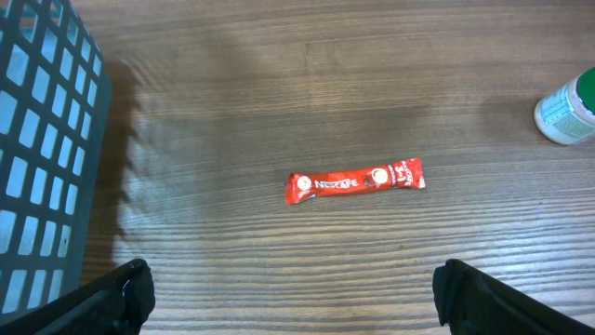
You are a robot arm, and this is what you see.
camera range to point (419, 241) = 31.9 centimeters
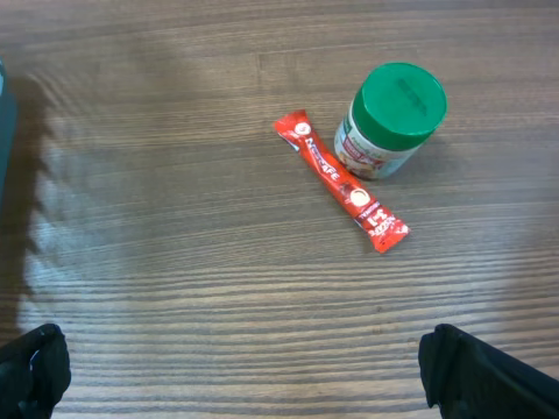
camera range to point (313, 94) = 38.5 centimeters
